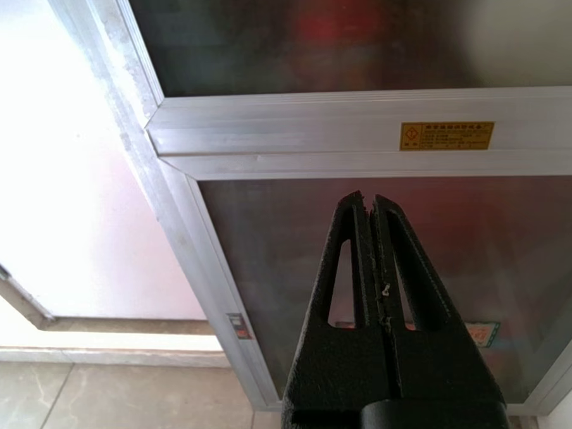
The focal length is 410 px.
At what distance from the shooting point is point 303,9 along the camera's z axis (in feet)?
1.10

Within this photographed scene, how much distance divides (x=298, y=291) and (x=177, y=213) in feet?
0.70

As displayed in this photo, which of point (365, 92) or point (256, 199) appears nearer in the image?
point (365, 92)

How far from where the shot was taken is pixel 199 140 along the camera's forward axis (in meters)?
0.44

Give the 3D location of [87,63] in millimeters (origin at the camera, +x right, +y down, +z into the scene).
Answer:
(-181, -139, 405)

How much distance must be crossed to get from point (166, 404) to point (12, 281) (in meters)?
0.52

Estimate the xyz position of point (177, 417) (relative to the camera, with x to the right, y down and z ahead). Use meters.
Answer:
(-0.296, 0.564, 1.174)

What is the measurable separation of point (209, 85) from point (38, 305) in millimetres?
1060

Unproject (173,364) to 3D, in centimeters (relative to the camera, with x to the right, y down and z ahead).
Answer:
(-33.4, 45.2, 127.8)

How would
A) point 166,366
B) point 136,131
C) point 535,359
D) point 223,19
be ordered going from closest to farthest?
point 223,19 < point 136,131 < point 535,359 < point 166,366

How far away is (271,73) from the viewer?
0.38 m

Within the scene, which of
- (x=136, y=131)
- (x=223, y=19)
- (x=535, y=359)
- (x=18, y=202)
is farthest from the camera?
(x=18, y=202)

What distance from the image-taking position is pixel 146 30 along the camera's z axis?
1.217 feet

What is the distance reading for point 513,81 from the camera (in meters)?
0.35

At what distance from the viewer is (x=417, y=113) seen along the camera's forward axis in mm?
379

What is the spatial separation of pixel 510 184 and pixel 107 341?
117.5 cm

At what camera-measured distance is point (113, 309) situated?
45.66 inches

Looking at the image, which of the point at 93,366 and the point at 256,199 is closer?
the point at 256,199

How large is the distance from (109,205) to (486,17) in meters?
0.76

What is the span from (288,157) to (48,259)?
32.15 inches

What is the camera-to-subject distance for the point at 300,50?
0.36 metres

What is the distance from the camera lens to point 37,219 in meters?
0.93

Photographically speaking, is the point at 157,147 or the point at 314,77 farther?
the point at 157,147
